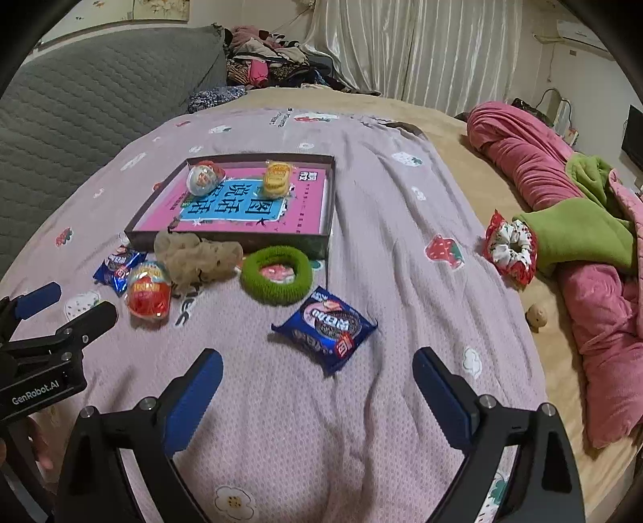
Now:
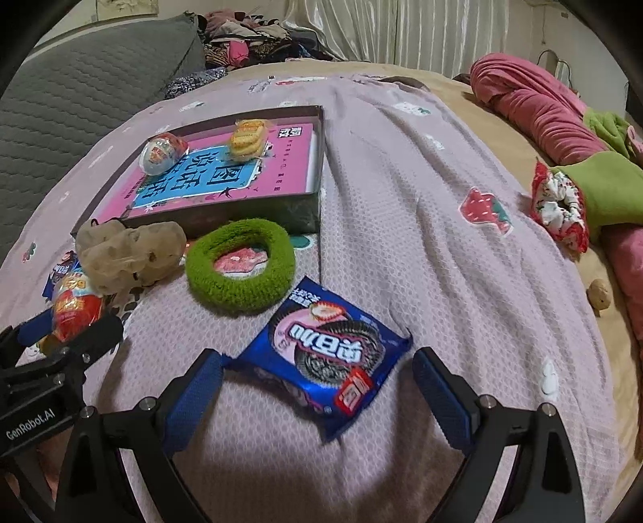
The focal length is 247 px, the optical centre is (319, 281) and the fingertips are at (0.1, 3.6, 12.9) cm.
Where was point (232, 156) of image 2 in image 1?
[264, 192]
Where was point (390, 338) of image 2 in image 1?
[365, 322]
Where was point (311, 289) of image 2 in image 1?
[323, 292]
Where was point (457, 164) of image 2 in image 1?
[431, 214]
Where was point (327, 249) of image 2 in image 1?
[332, 271]
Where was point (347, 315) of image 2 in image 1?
[342, 307]
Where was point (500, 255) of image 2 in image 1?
[447, 283]
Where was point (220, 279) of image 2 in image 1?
[269, 282]
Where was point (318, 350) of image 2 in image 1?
[326, 323]
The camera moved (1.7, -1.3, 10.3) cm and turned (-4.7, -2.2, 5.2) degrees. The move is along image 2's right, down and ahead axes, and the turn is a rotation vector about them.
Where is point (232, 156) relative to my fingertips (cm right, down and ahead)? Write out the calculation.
Match in image 1: (264, 192)
Lens distortion: too large to triangulate
Depth ≈ 24.4 cm
Right of the camera ≈ -9.9 cm
Down from the camera ≈ -14.2 cm
From the fingertips = (right, down, depth) - fingertips = (-9.9, -14.2, 24.4) - (0.1, 3.6, 12.9) = (-10.0, -17.8, 11.5) cm
Between the fingers? no
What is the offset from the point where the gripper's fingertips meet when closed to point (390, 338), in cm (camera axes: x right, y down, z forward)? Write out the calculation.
Match in image 1: (365, 322)
Lens distortion: small
Corrected for the turn = (365, 322) rotated by (4.7, 2.2, -5.2) degrees = (377, 297)
Disparity in y = 297 - 338 = -41 px
Pixels from centre = 297 - 281 = 16 px
Depth = (focal length · move down - pixels from centre · move ahead) / disparity = (247 · (-1.3) - 16 · 10.3) / (-41) = (-321.1 - 164.8) / (-41) = -485.9 / (-41) = 11.9 cm
Right of the camera ≈ 3.6 cm
Down from the camera ≈ 2.9 cm
From the fingertips = (right, down, depth) - fingertips = (3.6, 2.9, 11.9) - (0.1, 3.6, 12.9) = (3.5, -0.7, -1.0) cm
Between the fingers? maybe
